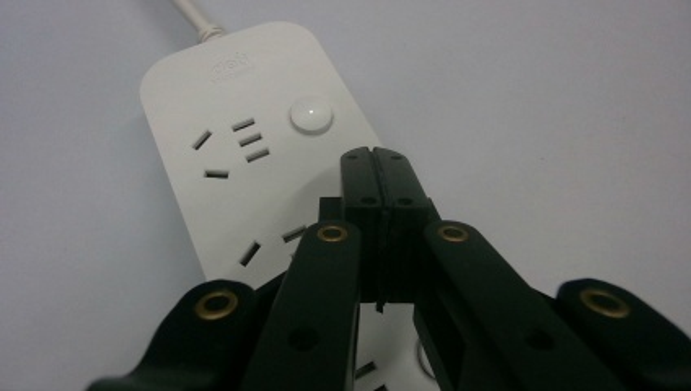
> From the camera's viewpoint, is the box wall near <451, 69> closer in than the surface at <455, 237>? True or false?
No box wall visible.
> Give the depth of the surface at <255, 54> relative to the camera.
133 millimetres.
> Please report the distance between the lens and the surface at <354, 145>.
122 millimetres.
